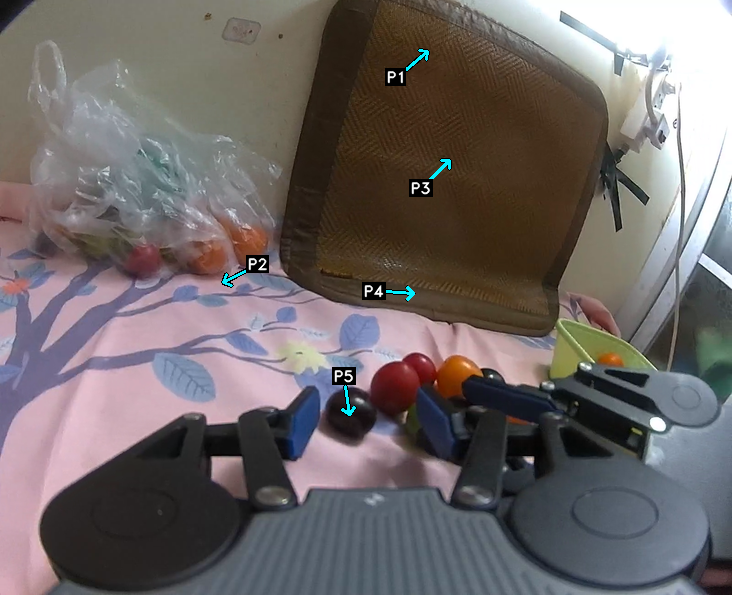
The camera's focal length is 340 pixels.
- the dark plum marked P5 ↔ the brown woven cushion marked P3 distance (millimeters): 286
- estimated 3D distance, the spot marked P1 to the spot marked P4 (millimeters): 255
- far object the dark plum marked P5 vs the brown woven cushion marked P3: brown woven cushion
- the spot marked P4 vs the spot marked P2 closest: spot marked P2
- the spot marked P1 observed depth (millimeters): 258
